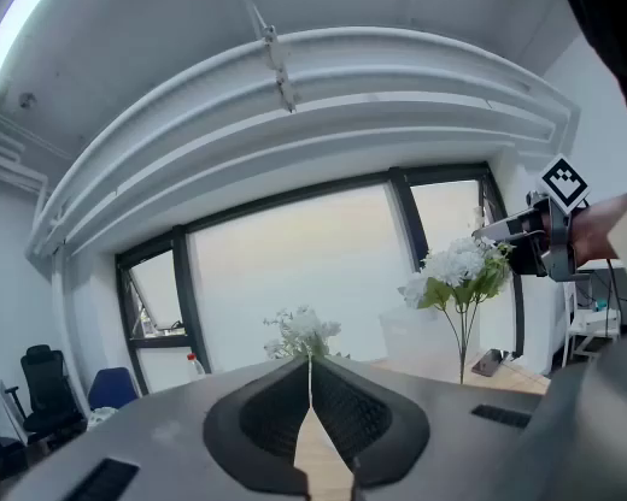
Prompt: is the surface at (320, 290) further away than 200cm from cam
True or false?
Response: false

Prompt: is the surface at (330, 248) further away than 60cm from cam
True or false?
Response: true

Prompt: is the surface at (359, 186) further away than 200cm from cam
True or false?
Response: false

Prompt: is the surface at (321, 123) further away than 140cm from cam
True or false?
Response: false

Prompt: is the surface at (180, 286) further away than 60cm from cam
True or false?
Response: true

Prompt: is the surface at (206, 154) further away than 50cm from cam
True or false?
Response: true

